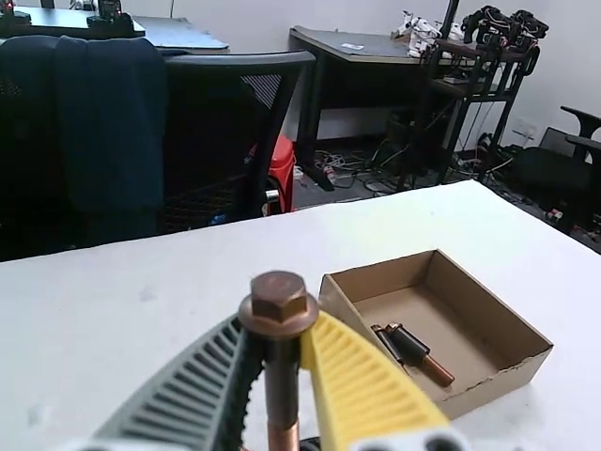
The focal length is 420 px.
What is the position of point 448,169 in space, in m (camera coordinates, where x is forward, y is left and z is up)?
(2.697, -0.934, 0.367)

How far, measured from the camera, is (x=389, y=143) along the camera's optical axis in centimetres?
279.7

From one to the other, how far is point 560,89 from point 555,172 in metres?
1.039

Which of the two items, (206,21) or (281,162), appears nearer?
(281,162)

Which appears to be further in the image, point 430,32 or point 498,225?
point 430,32

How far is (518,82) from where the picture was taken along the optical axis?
2580mm

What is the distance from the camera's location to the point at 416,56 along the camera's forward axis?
8.163ft

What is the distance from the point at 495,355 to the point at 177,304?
0.321m

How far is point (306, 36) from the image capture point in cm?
249.2

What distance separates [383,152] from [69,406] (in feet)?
8.839

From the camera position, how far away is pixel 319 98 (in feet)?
8.435

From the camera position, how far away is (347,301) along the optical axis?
38.4cm

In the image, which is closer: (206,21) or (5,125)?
(5,125)

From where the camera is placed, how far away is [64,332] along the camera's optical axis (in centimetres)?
38.5

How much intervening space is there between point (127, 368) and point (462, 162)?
283.9 centimetres

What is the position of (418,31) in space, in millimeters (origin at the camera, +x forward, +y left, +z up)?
(2519, -692, 1158)

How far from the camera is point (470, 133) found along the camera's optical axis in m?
2.936

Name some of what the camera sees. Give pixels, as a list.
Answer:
- box (488,371)
- copper bolt (279,304)
